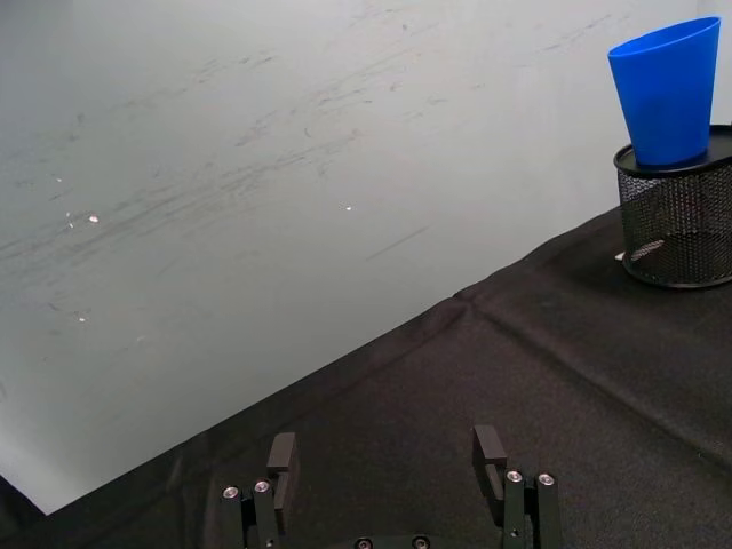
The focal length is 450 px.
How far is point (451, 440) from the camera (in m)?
0.300
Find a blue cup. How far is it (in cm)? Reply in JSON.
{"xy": [665, 68], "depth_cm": 28.3}
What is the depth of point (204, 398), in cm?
72.0
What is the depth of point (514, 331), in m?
0.372
